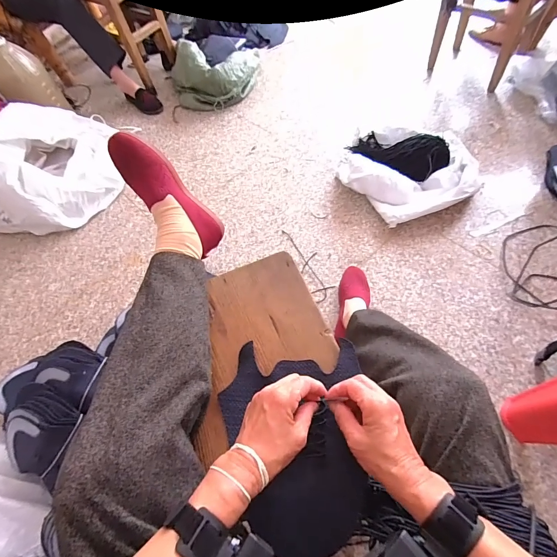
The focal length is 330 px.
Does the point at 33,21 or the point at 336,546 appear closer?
the point at 336,546

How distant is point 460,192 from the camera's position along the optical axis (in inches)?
38.98

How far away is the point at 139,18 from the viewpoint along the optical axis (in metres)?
1.378

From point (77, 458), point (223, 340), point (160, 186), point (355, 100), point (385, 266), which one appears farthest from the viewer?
point (355, 100)

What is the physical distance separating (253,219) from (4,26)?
4.802 feet

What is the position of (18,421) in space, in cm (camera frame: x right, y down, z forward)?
(-54.7, 30.1, 69.5)

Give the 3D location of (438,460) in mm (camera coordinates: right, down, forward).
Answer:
(207, 234, 426)

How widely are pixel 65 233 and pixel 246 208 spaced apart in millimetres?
626

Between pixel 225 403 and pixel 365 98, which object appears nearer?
pixel 225 403

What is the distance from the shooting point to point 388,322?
2.294 ft

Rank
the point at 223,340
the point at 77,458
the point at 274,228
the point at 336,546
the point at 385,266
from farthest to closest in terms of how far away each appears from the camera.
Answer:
the point at 274,228 → the point at 385,266 → the point at 223,340 → the point at 336,546 → the point at 77,458

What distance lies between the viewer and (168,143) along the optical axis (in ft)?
4.427

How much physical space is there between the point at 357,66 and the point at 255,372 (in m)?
1.662

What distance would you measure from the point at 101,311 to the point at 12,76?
0.941m

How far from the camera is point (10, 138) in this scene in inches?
43.21

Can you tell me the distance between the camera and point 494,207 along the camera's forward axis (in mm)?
1060

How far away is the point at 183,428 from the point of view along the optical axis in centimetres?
39.2

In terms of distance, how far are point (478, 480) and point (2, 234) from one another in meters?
1.479

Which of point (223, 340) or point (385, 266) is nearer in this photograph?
point (223, 340)

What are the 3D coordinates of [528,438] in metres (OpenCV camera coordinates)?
(0.535, 0.343, 0.708)

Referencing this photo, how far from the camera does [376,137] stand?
118.7cm

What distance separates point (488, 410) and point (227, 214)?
0.930 metres

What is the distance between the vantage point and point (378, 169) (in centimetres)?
104.0
